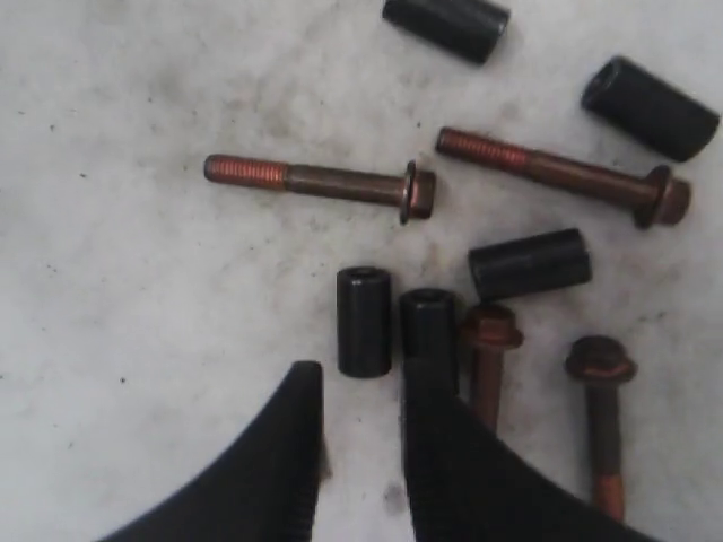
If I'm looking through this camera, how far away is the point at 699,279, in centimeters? 17.7 cm
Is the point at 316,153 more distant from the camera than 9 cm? yes
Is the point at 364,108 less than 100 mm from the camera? no
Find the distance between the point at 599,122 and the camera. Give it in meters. 0.172 m
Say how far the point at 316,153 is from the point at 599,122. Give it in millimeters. 88 mm
